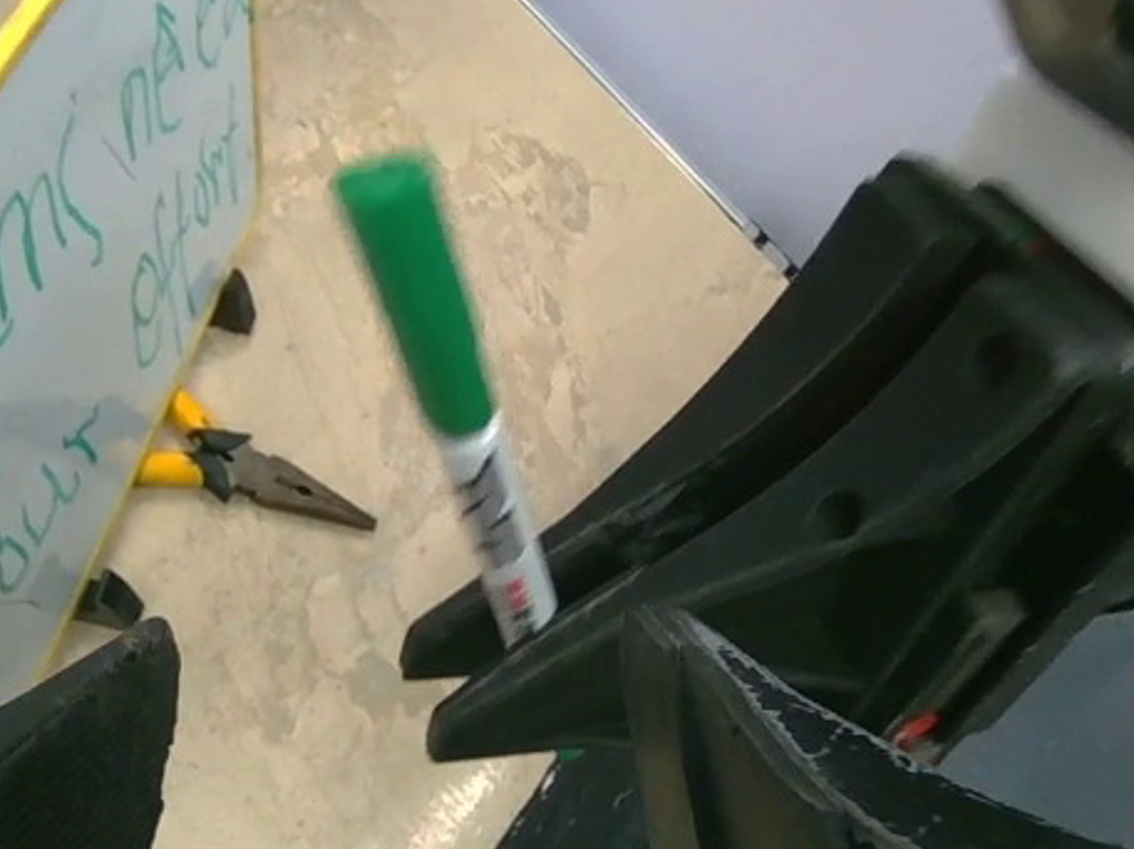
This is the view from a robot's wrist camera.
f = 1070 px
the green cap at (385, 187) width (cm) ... 1.0
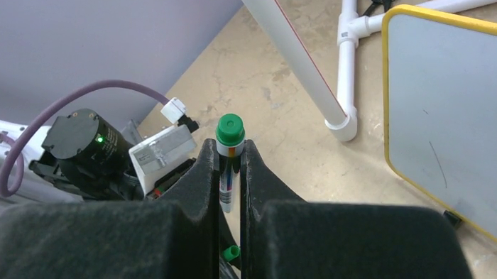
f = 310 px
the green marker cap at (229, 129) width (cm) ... 1.0
